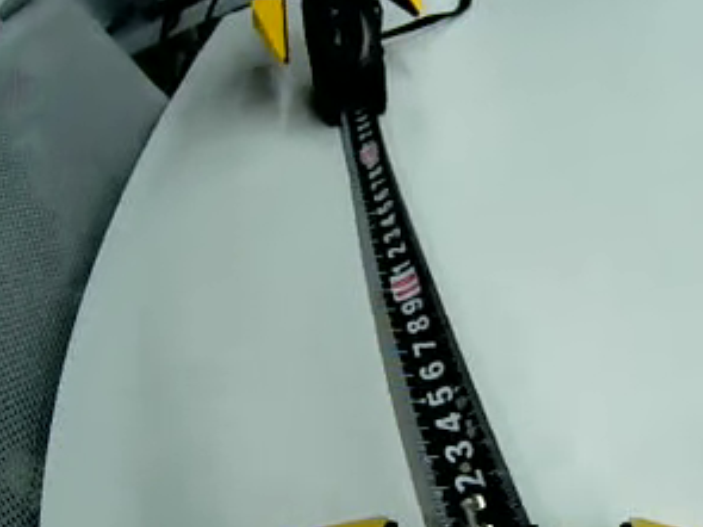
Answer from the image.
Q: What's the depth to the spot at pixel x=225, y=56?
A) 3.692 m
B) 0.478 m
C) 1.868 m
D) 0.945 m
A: B) 0.478 m
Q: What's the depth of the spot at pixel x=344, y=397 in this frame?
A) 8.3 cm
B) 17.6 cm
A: B) 17.6 cm
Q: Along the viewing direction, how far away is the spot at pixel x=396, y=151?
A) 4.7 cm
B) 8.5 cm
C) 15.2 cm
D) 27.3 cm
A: D) 27.3 cm
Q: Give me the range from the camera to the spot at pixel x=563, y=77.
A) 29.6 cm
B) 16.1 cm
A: A) 29.6 cm
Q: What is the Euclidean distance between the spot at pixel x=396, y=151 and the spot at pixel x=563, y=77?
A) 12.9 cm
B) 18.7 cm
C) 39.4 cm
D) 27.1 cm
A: A) 12.9 cm
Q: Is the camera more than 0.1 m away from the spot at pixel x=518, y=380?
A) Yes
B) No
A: A) Yes
